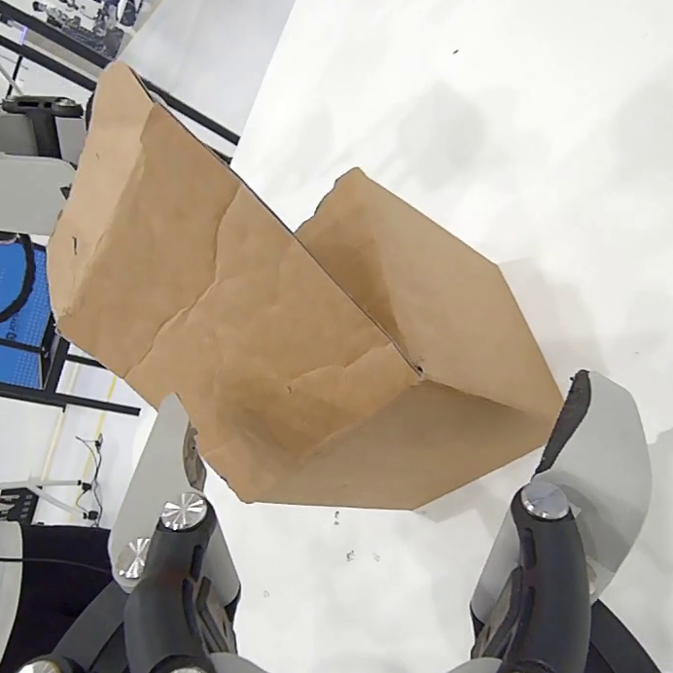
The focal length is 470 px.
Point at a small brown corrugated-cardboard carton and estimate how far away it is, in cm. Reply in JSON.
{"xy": [360, 357], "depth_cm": 11.6}
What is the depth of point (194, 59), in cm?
291.2
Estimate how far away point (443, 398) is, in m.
0.118
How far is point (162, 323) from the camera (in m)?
0.138
